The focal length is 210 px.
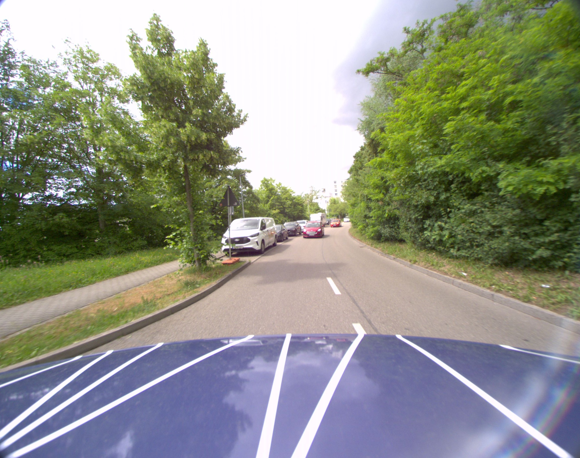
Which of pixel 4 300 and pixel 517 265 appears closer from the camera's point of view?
pixel 517 265

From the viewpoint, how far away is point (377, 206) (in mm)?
9558

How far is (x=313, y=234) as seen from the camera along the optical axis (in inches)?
824

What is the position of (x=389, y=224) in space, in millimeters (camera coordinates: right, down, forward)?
(4545, -203, 9812)

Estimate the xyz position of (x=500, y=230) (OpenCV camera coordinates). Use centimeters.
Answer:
(388, 3, 396)

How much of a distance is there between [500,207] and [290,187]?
42414 millimetres

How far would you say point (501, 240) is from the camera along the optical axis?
4465mm

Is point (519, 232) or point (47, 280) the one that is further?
point (47, 280)

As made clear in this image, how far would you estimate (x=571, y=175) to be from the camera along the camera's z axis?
3.14m

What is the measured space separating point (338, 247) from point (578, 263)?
11152mm

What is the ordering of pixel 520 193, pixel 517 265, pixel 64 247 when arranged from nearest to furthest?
pixel 520 193 → pixel 517 265 → pixel 64 247

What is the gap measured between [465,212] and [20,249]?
17.7m

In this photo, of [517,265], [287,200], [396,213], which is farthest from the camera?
[287,200]

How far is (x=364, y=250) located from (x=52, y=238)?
18490 millimetres

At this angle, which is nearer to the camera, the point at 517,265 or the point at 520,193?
the point at 520,193

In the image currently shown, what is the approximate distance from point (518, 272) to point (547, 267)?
2.12 ft

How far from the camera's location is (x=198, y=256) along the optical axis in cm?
675

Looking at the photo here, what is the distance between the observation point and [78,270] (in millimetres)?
7299

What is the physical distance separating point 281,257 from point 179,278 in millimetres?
4882

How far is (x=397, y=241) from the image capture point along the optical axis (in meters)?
9.40

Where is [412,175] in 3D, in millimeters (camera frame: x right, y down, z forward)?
(3783, -1639, 6610)

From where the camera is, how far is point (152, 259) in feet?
31.9

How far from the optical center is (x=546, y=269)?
381 centimetres
